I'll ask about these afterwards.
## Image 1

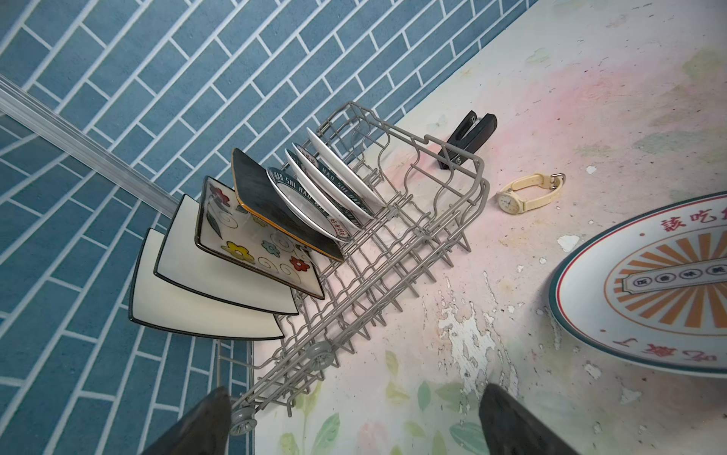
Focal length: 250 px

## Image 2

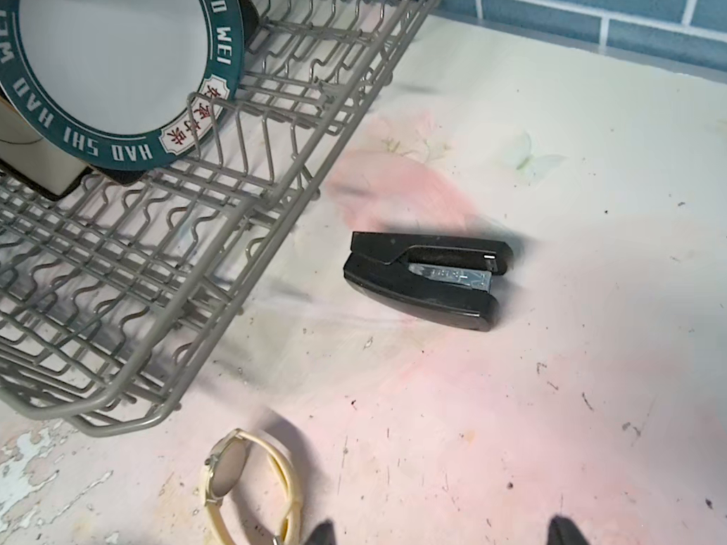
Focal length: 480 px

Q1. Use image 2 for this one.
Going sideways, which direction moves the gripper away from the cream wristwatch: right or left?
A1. right

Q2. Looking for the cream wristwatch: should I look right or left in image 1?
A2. right

